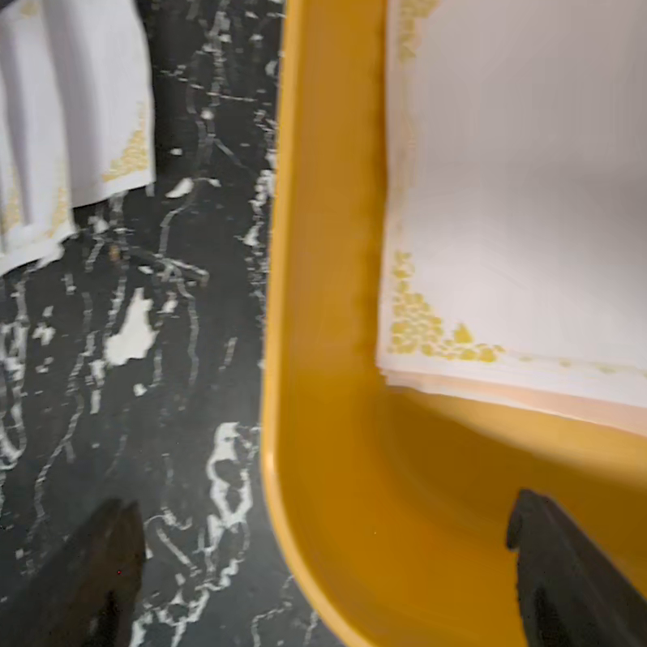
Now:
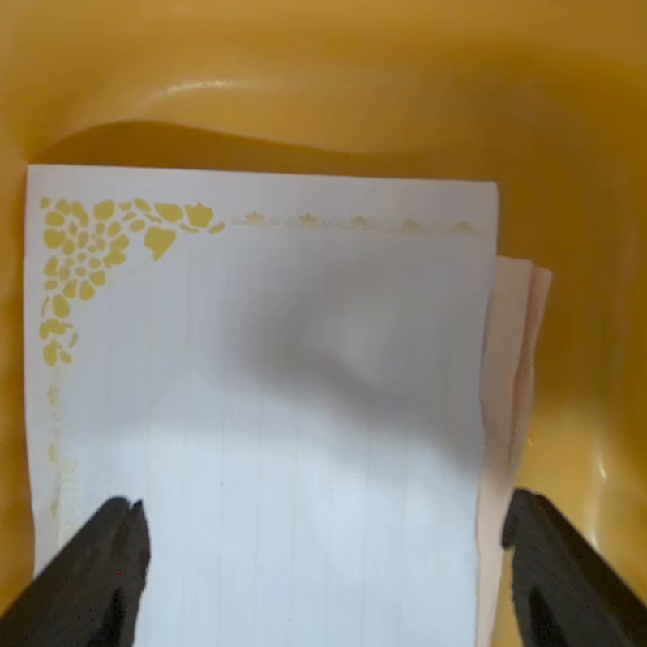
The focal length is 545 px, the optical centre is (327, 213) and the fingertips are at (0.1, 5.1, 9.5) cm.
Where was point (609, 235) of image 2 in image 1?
out of view
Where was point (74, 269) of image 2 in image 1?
[417, 0]
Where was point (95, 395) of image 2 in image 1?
[432, 75]
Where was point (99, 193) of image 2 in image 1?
out of view
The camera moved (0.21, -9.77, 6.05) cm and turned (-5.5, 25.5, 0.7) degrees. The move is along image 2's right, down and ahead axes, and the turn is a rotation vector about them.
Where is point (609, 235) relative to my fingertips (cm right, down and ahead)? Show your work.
In image 1: out of view, so can't triangulate
Depth ≈ 12.0 cm
Right of the camera = (x - centre x) * depth / focal length = (609 - 327) * 12.0 / 545 = 6.2 cm
Down from the camera = (y - centre y) * depth / focal length = (235 - 213) * 12.0 / 545 = 0.5 cm
From the fingertips = (right, down, depth) - fingertips = (6.2, 0.5, 12.0) - (0.1, 5.1, 9.5) = (6.1, -4.6, 2.5) cm
Would closing now pinch that exact spot? no
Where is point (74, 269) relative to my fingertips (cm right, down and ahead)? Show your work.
In image 1: (417, 0)
Lens distortion: small, but non-square pixels can throw off triangulation
Depth ≈ 11.7 cm
Right of the camera = (x - centre x) * depth / focal length = (74 - 327) * 11.7 / 545 = -5.4 cm
Down from the camera = (y - centre y) * depth / focal length = (269 - 213) * 11.7 / 545 = 1.2 cm
From the fingertips = (right, down, depth) - fingertips = (-5.4, 1.2, 11.7) - (0.1, 5.1, 9.5) = (-5.5, -3.9, 2.2) cm
Would closing now pinch that exact spot? no
